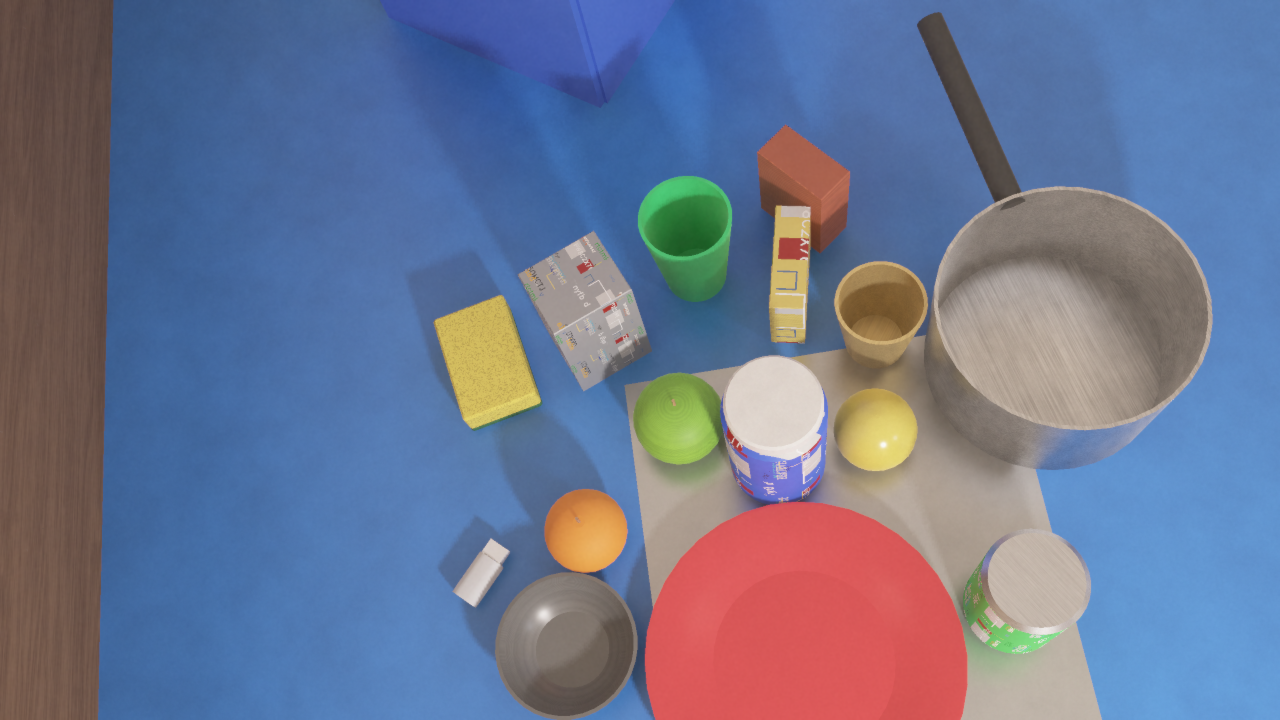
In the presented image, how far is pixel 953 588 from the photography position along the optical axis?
915mm

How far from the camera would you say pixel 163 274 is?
3.678 feet

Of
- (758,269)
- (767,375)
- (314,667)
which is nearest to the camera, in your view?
(767,375)

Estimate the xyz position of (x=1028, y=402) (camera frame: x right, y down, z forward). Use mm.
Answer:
(322, 35, 957)

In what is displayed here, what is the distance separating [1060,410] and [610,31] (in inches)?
20.45

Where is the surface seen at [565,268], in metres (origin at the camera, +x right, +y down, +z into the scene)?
(-0.059, -0.073, 0.917)

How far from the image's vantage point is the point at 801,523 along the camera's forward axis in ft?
3.058

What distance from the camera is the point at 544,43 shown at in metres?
1.067

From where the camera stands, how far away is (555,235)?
3.540 feet

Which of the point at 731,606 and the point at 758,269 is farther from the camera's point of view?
the point at 758,269

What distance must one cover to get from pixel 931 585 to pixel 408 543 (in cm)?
43.5

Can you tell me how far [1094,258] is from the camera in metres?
0.977

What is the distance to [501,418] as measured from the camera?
101.3 centimetres

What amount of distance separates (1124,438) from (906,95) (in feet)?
1.270

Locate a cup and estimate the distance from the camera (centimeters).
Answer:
(688, 231), 102.5 centimeters

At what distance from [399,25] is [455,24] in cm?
9.4

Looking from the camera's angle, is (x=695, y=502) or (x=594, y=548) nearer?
(x=594, y=548)

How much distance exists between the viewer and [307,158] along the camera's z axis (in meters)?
1.148

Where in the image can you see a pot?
(1055, 308)
